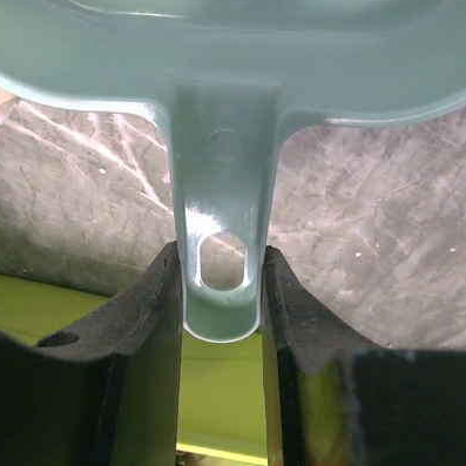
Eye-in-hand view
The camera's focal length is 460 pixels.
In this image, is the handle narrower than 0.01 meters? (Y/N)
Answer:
N
